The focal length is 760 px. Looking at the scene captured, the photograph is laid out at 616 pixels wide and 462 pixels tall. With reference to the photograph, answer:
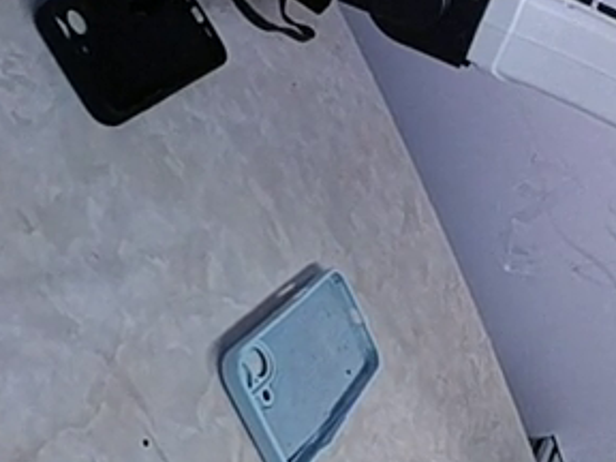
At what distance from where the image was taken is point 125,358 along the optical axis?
0.32m

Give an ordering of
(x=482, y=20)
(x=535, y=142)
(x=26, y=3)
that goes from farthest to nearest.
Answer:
1. (x=535, y=142)
2. (x=482, y=20)
3. (x=26, y=3)

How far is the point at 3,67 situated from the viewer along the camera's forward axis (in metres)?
0.32

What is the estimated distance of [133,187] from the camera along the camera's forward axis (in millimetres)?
370

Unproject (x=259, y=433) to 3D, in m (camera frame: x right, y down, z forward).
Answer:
(-0.023, 0.101, 0.368)

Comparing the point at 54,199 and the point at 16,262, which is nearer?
the point at 16,262

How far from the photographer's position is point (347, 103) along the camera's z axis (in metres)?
0.67

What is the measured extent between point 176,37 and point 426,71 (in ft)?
1.40

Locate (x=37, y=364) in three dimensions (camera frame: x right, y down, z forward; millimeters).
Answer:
(-104, 52, 277)

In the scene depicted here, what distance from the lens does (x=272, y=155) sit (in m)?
0.51

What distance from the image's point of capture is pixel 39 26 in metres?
0.35

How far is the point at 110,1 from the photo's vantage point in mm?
407

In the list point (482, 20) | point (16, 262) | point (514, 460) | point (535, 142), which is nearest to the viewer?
point (16, 262)

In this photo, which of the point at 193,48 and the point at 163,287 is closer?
the point at 163,287

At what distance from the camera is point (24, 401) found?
0.27 m

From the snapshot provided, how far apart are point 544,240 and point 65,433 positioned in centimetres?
61.4

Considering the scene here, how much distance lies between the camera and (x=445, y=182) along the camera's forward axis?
2.697 ft

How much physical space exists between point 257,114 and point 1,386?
0.30 meters

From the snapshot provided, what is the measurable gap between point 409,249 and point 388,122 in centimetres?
14.8

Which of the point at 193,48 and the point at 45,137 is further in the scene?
the point at 193,48

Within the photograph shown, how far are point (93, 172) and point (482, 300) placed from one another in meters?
0.56

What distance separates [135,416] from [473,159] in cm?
57.6

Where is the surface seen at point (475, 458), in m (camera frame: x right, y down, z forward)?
(0.142, 0.188, 0.602)
